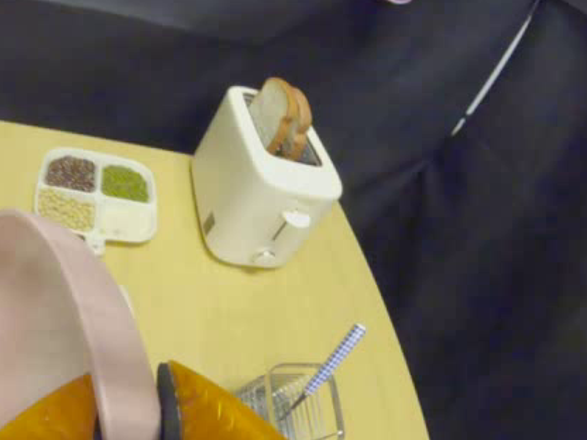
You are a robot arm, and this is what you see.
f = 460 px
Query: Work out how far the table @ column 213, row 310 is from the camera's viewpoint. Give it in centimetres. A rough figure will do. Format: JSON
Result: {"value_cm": 54}
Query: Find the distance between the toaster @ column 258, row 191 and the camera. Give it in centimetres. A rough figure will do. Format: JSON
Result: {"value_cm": 52}
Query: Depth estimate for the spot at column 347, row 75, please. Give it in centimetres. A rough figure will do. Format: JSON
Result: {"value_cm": 84}
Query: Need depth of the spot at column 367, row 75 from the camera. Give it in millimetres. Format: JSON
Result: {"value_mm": 856}
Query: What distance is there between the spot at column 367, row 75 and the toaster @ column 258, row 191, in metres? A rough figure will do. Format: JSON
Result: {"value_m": 0.48}
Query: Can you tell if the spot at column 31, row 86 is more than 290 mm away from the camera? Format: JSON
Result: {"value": true}
